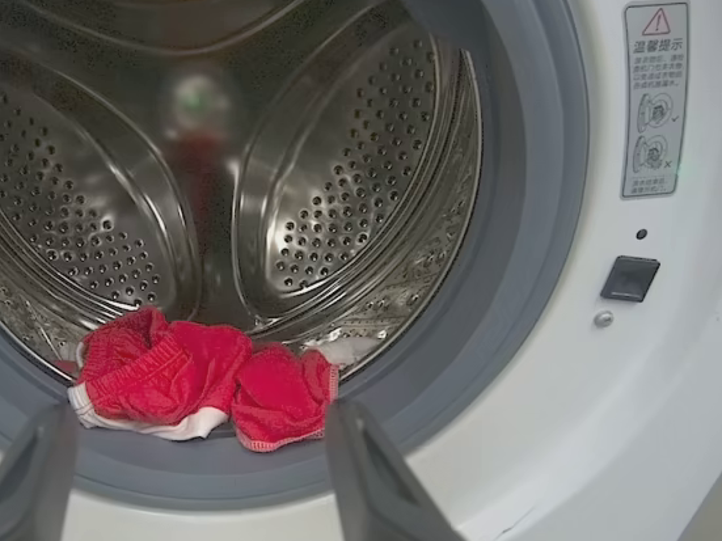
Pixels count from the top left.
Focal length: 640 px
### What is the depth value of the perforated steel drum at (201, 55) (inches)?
23.3 inches

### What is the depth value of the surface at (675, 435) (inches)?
15.1 inches

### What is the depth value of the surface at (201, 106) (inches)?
24.3 inches

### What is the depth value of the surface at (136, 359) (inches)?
14.8 inches

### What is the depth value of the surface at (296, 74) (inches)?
24.0 inches

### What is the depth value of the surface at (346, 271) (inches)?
27.1 inches

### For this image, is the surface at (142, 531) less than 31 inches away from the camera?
Yes

